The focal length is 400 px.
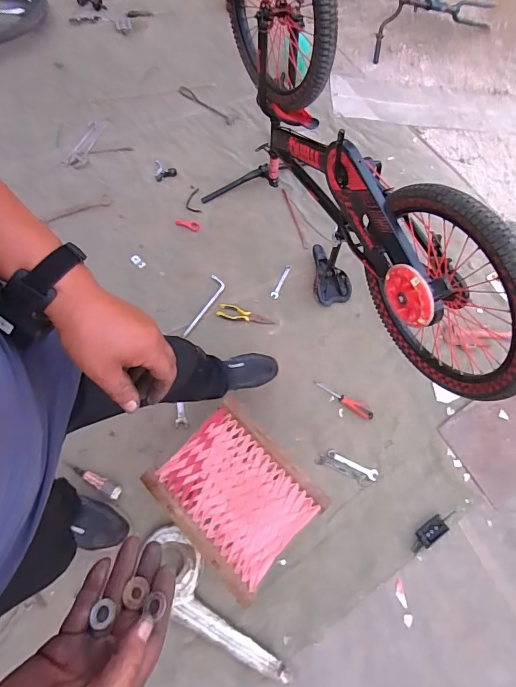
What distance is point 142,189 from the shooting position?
1480 millimetres

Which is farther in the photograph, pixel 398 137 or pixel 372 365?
pixel 398 137

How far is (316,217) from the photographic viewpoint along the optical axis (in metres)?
1.466

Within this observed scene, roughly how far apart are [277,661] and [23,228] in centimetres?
111.0

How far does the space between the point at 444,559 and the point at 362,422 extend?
40.3 centimetres

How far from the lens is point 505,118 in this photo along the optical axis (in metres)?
1.597

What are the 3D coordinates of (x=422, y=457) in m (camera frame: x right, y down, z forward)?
(0.487, 0.321, 1.234)

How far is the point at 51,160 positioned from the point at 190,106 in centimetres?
60.2

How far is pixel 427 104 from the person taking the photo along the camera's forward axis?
1.620 meters

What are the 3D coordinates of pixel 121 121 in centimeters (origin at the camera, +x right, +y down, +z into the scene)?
(-57.4, -94.4, 160.5)

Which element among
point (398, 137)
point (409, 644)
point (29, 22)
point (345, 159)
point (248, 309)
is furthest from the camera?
point (29, 22)

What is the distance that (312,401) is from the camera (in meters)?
1.269

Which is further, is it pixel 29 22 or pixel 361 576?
pixel 29 22

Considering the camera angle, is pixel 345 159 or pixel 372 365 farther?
pixel 372 365

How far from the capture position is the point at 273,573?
1134mm

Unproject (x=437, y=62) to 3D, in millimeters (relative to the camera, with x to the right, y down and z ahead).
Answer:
(838, -1324, 1673)

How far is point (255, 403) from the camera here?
1263mm

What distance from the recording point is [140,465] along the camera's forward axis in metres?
1.201

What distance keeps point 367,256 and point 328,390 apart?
46.4 centimetres

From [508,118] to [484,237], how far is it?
142.8cm

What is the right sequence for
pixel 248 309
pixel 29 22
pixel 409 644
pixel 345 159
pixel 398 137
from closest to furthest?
pixel 345 159 → pixel 409 644 → pixel 248 309 → pixel 398 137 → pixel 29 22

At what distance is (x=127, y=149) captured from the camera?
5.129 feet

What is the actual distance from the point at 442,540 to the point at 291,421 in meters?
0.516
